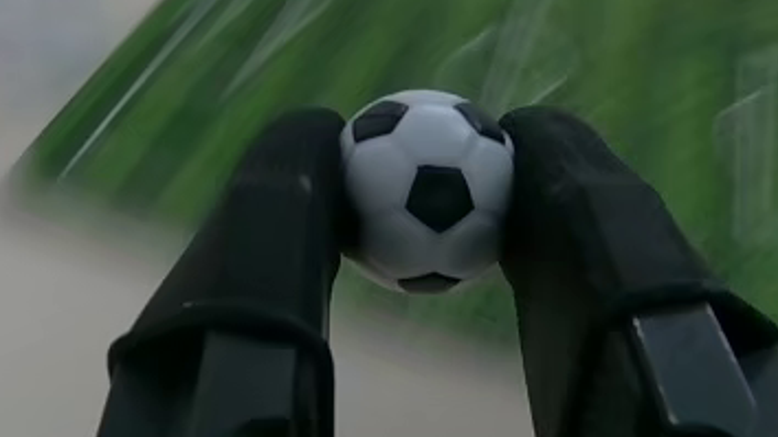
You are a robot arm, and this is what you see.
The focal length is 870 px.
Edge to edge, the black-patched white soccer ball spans 1.6cm.
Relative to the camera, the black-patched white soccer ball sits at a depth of 8.6cm.
